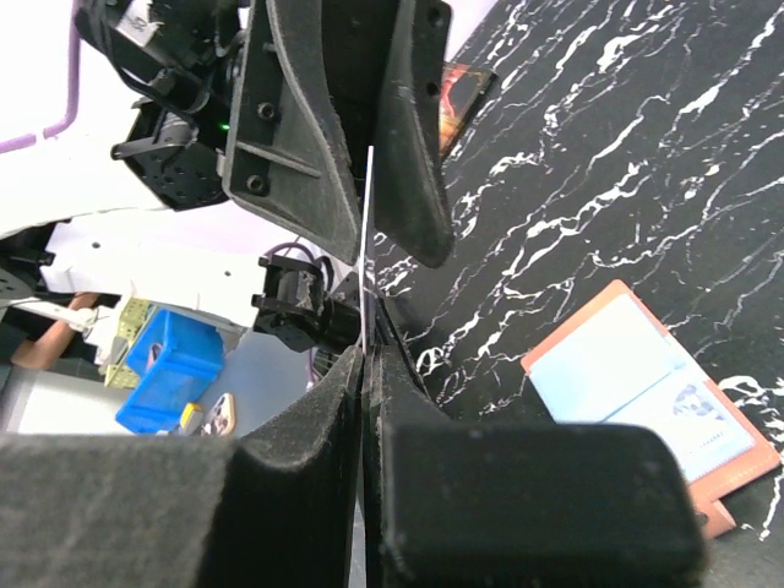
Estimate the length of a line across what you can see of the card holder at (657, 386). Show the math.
Physical size ≈ 15.6 cm
Edges: (565, 323), (722, 498)
Size in pixels = √((722 - 565)² + (498 - 323)²) = 235 px
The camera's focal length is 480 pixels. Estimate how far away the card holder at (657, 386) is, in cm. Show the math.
Distance from the camera = focal length × physical size / size in pixels = 480 × 15.6 / 235 = 31.9 cm
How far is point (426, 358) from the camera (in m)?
0.500
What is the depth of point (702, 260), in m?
0.334
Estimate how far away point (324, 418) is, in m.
0.086
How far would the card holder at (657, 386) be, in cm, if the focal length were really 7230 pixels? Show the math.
Distance from the camera = focal length × physical size / size in pixels = 7230 × 15.6 / 235 = 479.9 cm
